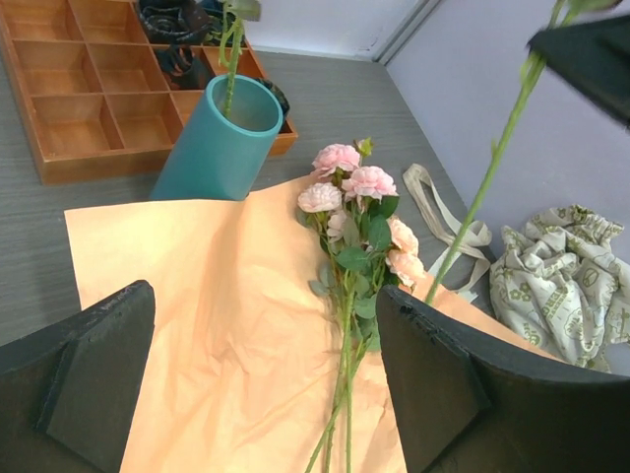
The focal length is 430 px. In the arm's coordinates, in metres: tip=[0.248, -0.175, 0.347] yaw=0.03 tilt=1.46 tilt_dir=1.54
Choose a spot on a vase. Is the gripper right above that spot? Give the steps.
Vase: at (222, 147)
Going straight down, the gripper lands at: (114, 428)
Gap right in the picture ≈ 0.021 m
Gap up in the picture ≈ 0.193 m
Picture right, in the arm's axes = (cos(yaw), sin(yaw)) = (cos(0.03), sin(0.03)) = (1.000, 0.030)
Picture up, in the arm's axes = (-sin(yaw), cos(yaw)) = (-0.030, 1.000)
Move = gap right × picture right + gap up × picture up = 0.021 × (1.000, 0.030) + 0.193 × (-0.030, 1.000) = (0.015, 0.194) m
Goal = tip + move = (0.248, -0.175) + (0.015, 0.194) = (0.263, 0.019) m
Distance to move = √(0.015² + 0.194²) = 0.195 m
Lined up (within 0.02 m)? 0.195 ≥ 0.02, so no
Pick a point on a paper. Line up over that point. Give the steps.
Paper: at (231, 414)
Going straight down, the gripper lands at: (114, 428)
Gap right in the picture ≈ 0.115 m
Gap up in the picture ≈ 0.022 m
Picture right, in the arm's axes = (cos(yaw), sin(yaw)) = (cos(0.03), sin(0.03)) = (1.000, 0.030)
Picture up, in the arm's axes = (-sin(yaw), cos(yaw)) = (-0.030, 1.000)
Move = gap right × picture right + gap up × picture up = 0.115 × (1.000, 0.030) + 0.022 × (-0.030, 1.000) = (0.114, 0.025) m
Goal = tip + move = (0.248, -0.175) + (0.114, 0.025) = (0.362, -0.150) m
Distance to move = √(0.114² + 0.025²) = 0.117 m
Lined up before moving (within 0.02 m)? 0.117 ≥ 0.02, so no
